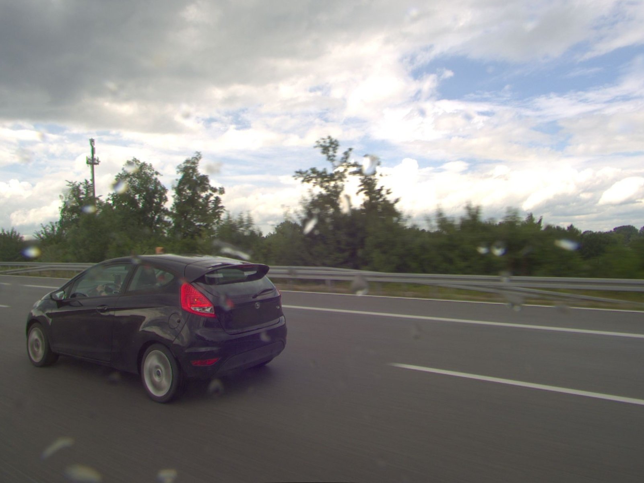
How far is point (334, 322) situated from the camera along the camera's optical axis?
8473 millimetres

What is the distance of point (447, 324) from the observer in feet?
27.2

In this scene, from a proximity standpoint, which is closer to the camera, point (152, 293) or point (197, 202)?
point (152, 293)

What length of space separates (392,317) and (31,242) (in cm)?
5330

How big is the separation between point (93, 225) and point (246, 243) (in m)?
16.9

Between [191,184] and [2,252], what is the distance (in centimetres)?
2426

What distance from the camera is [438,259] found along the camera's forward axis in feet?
60.9

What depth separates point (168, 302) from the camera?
14.2 feet

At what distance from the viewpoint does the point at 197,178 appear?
1627 inches

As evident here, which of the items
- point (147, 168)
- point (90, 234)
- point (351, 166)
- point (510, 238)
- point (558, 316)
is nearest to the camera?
point (558, 316)

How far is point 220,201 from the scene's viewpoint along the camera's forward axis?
42.6 meters

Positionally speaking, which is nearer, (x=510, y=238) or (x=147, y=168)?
(x=510, y=238)

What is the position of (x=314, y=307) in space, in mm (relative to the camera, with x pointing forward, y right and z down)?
(3534, -67, 569)

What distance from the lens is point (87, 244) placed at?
33472 millimetres

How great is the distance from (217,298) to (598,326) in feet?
26.5

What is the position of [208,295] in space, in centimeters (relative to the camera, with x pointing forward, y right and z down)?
(402, -117, 54)

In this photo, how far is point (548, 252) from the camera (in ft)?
61.9

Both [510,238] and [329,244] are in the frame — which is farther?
[329,244]

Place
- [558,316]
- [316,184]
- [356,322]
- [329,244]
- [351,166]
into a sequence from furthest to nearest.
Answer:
[316,184] → [351,166] → [329,244] → [558,316] → [356,322]

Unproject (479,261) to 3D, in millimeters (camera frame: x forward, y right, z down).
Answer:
(17608, 6920, 828)

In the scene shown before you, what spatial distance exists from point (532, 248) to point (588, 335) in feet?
41.2

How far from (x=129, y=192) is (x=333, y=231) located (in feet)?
96.0

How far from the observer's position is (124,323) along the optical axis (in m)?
4.13
